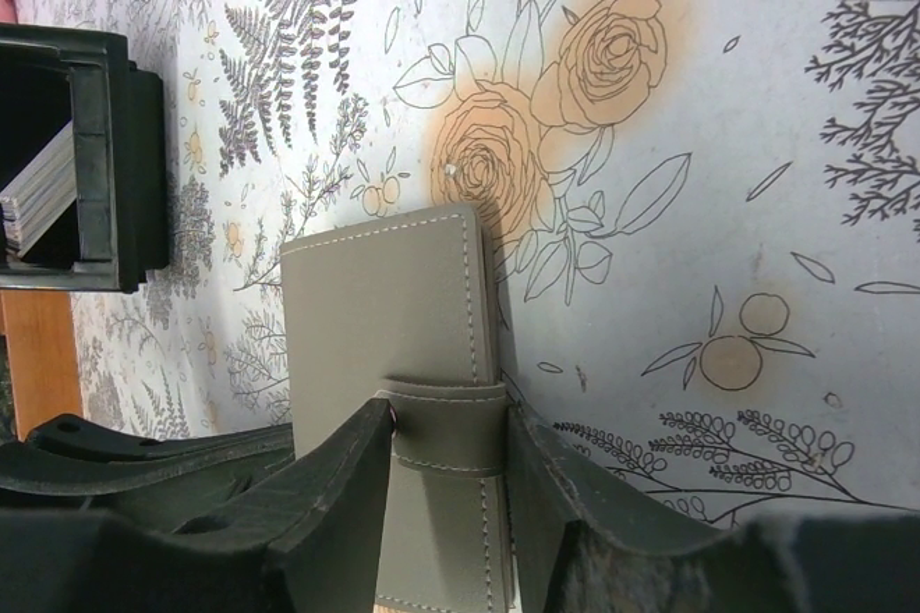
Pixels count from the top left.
Prompt: need to line the fingers up with the card holder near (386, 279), which way, left or right?
Response: left

Prompt: Question for the scene: gripper goes 0.018 metres ahead in its facing direction — is the card holder still beyond it? Return a boolean.
Response: true

